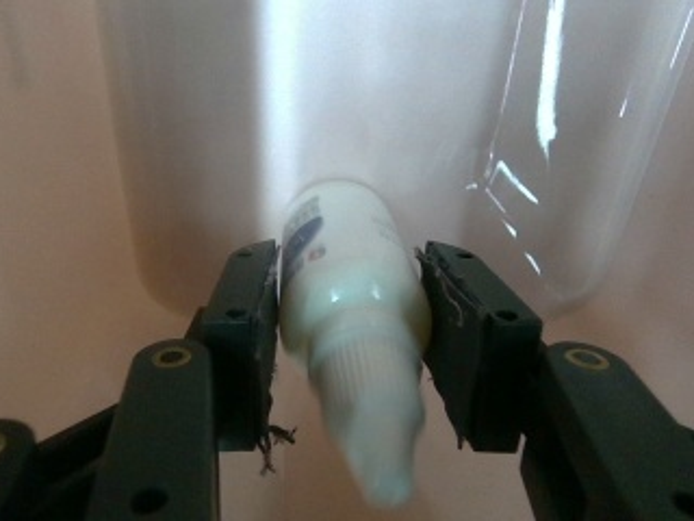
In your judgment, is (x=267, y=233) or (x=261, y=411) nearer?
(x=261, y=411)

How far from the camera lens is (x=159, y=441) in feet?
0.17

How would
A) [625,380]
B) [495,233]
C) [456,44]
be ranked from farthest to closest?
[495,233] → [456,44] → [625,380]

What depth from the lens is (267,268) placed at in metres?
0.09

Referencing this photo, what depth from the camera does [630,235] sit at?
5.75 inches

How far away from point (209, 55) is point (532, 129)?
0.09 meters

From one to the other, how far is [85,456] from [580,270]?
0.14m

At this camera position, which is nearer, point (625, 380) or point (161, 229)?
point (625, 380)

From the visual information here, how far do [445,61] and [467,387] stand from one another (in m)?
0.08

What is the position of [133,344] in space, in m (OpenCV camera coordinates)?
(-0.070, 0.028, 0.149)

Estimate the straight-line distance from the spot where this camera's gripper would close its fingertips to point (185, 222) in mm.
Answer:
54

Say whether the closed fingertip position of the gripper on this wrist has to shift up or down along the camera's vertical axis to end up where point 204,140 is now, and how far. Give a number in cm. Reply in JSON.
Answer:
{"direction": "up", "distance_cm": 3.9}

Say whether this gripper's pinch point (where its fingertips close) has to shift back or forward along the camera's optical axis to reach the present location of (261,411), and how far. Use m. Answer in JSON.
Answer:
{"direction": "back", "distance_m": 0.036}

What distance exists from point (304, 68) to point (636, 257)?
111 mm

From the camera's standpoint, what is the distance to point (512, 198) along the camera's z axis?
0.458 feet

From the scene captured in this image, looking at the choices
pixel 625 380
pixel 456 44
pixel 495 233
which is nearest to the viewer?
pixel 625 380

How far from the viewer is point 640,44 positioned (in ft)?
0.40

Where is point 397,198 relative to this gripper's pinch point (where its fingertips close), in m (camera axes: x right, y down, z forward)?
(0.016, -0.024, 0.024)

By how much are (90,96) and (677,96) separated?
0.15m

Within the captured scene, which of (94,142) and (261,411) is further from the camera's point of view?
(94,142)

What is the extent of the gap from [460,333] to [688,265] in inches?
3.64

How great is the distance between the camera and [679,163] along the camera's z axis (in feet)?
0.44

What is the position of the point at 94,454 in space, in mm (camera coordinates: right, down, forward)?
(-36, 28, 63)

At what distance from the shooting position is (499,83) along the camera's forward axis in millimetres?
124

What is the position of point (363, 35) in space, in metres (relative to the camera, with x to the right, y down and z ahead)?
(0.004, -0.055, 0.116)

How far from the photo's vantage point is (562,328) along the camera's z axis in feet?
0.54

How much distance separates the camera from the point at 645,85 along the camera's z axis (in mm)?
127
